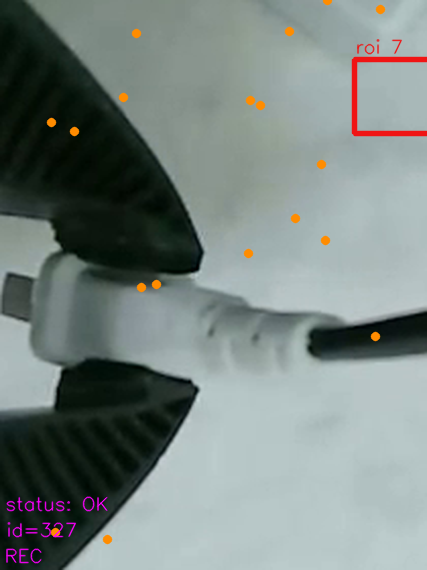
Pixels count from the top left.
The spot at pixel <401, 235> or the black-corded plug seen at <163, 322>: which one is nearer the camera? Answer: the black-corded plug seen at <163, 322>
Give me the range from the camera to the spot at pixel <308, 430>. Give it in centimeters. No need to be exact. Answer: ~17cm
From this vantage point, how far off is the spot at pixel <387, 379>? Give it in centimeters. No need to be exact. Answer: ~17cm
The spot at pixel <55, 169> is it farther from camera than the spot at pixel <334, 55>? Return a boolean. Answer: false
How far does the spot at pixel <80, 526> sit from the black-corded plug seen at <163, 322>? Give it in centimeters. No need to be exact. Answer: ~3cm
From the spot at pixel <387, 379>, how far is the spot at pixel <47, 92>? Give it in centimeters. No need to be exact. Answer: ~10cm
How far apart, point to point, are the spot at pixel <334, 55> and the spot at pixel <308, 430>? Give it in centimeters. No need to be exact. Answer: ~7cm
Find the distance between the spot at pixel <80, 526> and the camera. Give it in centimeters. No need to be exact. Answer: ~11cm
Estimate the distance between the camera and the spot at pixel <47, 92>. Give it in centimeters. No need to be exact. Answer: ~10cm
